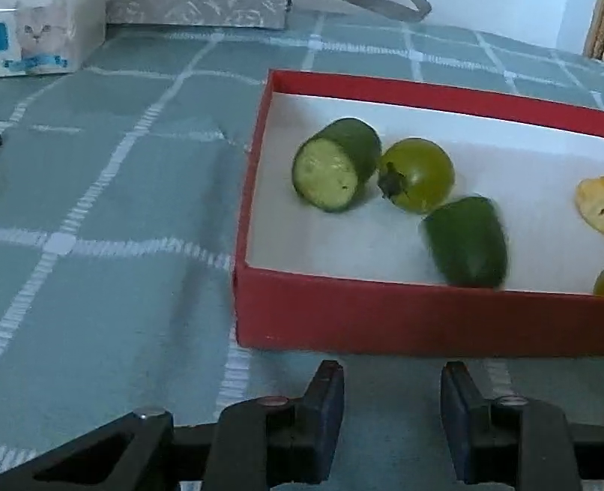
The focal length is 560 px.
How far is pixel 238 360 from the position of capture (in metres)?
0.182

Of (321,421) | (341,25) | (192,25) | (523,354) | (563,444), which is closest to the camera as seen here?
(563,444)

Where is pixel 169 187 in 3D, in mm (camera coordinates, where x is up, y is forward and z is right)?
(28, 267, -65)

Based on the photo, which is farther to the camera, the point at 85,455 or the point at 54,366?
the point at 54,366

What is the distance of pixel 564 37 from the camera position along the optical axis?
0.735m

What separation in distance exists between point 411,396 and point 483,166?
0.578 feet

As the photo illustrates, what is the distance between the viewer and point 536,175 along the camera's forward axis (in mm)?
306

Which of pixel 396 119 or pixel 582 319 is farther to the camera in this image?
pixel 396 119

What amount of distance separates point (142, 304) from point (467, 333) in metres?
0.116

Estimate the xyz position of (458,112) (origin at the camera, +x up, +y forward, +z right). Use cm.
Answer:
(8.2, 32.8, 9.5)

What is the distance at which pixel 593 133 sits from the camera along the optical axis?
0.333 m

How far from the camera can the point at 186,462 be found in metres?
0.096

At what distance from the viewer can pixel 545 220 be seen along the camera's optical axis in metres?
0.268

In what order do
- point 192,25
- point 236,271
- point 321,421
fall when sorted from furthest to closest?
1. point 192,25
2. point 236,271
3. point 321,421

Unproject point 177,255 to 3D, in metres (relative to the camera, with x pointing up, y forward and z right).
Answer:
(-0.004, 0.225, -0.051)

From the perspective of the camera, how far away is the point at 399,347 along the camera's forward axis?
185 millimetres

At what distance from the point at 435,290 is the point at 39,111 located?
28.6cm

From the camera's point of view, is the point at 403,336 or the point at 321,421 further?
the point at 403,336

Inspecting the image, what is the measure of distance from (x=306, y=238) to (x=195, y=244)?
4.7 cm

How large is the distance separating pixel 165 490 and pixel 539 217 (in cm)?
23.9

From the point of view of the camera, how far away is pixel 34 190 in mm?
257

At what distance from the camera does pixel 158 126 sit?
0.321m

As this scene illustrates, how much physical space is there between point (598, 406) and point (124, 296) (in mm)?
177
